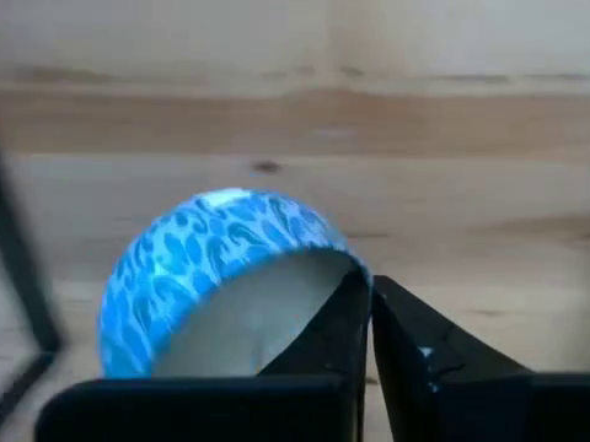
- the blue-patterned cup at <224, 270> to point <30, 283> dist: 9 cm
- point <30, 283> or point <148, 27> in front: Point <148, 27>
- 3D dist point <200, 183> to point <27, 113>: 5 cm
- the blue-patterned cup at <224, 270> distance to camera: 9 cm
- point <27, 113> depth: 12 cm
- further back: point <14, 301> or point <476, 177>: Point <14, 301>
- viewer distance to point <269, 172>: 12 cm
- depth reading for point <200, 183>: 12 cm
